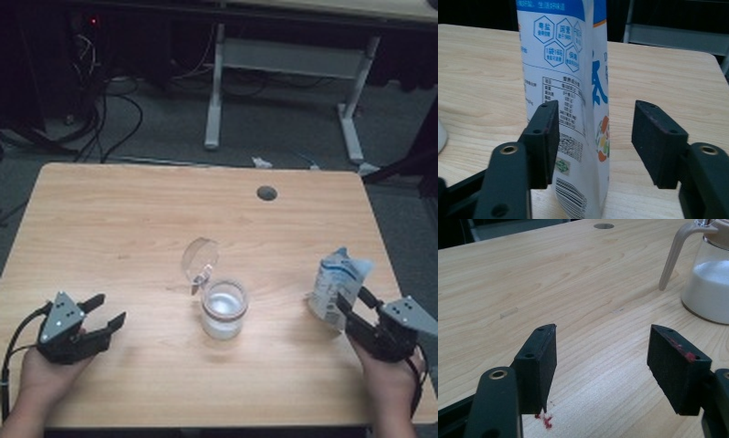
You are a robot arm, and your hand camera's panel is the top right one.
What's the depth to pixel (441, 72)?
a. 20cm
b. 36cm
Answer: b.
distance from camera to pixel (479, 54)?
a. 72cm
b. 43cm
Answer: b.
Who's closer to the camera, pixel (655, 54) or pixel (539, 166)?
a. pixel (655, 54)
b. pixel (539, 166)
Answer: b.
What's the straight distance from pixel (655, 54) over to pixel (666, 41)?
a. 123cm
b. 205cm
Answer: a.
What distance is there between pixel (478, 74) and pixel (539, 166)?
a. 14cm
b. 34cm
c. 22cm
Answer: b.
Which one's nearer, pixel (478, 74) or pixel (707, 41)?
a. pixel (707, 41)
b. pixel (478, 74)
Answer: b.
